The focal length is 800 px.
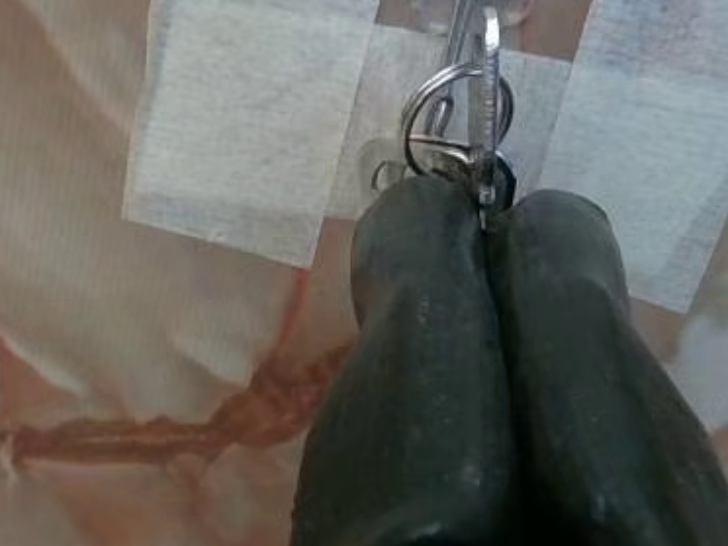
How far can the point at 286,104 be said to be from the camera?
0.129 metres

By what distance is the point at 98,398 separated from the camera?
162mm

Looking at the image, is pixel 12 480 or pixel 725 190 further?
pixel 12 480

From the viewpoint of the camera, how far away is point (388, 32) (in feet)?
0.400

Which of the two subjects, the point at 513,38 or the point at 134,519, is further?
the point at 134,519

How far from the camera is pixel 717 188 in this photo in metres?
0.131

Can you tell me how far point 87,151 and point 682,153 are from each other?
0.332 feet

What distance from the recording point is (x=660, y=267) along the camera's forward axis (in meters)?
0.139

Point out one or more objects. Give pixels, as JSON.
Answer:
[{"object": "key ring", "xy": [455, 118]}]

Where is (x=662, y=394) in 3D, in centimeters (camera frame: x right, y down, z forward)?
(2.7, 1.1, 7.0)

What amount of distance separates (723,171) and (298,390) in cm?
8.9

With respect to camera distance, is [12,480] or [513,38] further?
[12,480]

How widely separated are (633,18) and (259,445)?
0.109 m

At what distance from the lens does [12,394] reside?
16.3cm

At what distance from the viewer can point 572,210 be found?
0.354 feet

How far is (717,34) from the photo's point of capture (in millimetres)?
118

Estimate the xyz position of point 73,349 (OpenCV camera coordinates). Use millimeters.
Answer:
(-55, 14, 157)

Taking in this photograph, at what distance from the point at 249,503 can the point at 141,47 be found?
0.322ft
